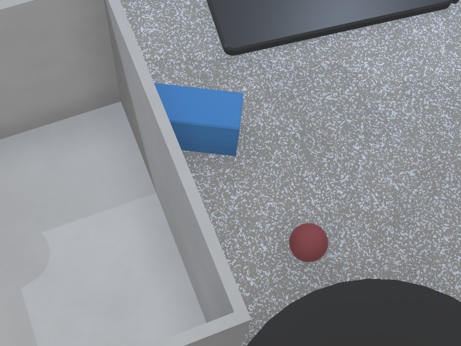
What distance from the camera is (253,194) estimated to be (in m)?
0.63

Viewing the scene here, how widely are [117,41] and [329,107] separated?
0.23m

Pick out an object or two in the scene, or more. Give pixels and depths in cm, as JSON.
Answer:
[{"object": "ball", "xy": [308, 242], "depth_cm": 58.0}]

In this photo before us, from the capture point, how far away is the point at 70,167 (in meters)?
0.62

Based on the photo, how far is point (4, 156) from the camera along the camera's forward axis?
0.63 m

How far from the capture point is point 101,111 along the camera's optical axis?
64.9cm

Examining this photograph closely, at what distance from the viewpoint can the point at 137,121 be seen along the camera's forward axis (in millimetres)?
571

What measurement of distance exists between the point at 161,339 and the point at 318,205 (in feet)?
0.57

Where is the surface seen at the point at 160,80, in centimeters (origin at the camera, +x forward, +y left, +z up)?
(66.8, 6.4, 8.5)

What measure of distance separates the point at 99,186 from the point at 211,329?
24.6cm

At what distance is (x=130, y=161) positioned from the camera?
63.1 centimetres

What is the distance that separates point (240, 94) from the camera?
60.6 centimetres

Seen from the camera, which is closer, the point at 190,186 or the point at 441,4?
the point at 190,186

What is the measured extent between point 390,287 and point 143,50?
308mm

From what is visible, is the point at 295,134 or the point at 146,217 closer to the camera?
the point at 146,217

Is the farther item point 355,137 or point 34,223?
point 355,137

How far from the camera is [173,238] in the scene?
605mm

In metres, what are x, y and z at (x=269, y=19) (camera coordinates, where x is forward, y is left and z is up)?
(0.688, -0.036, 0.145)
